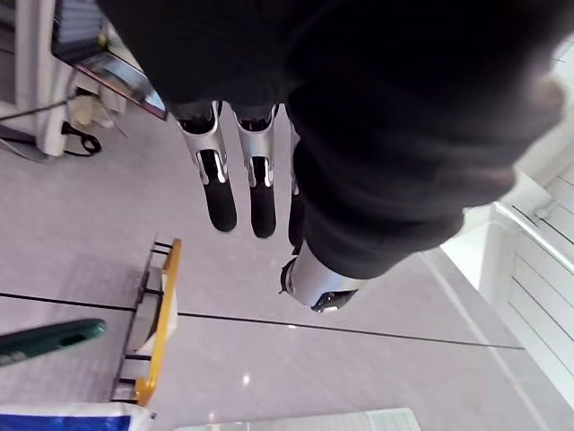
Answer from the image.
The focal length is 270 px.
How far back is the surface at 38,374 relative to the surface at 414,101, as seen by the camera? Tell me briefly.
The gap is 32cm.
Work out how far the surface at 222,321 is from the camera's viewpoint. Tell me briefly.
Roughly 58cm from the viewpoint.
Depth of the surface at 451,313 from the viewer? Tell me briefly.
Estimated at 116cm.
